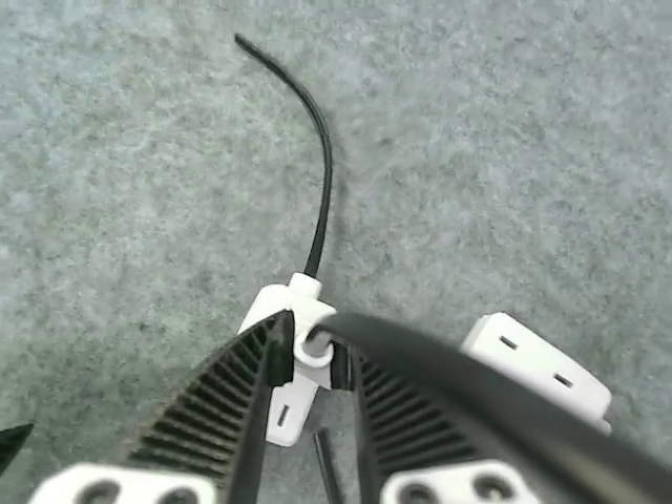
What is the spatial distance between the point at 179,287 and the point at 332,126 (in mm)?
93

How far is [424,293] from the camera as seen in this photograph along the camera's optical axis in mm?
188

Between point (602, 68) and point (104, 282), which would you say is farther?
point (602, 68)

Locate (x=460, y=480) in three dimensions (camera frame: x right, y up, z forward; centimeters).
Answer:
(1.8, -3.6, 7.5)

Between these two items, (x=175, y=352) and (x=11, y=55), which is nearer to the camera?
(x=175, y=352)

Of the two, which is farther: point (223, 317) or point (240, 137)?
point (240, 137)

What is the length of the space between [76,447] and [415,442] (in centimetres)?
13.9

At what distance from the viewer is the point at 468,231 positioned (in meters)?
0.196

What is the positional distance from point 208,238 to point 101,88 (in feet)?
0.276

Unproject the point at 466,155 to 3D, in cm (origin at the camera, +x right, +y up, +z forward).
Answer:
(5.2, 4.2, 20.6)

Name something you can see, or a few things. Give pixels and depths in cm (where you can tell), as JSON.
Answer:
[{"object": "grey tabletop", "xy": [127, 158], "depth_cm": 19.7}, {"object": "black cord", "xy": [328, 179]}, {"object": "two-slot outlet socket", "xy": [536, 370], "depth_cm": 16.2}, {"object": "white connector", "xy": [292, 397], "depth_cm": 15.4}]

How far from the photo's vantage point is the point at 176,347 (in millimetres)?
177

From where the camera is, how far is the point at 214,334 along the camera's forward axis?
179 mm

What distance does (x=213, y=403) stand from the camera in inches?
3.59

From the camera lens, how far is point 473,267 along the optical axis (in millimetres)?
192

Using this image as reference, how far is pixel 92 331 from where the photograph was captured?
0.583 ft

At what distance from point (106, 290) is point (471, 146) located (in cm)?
16.1

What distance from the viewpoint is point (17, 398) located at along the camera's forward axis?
0.170m
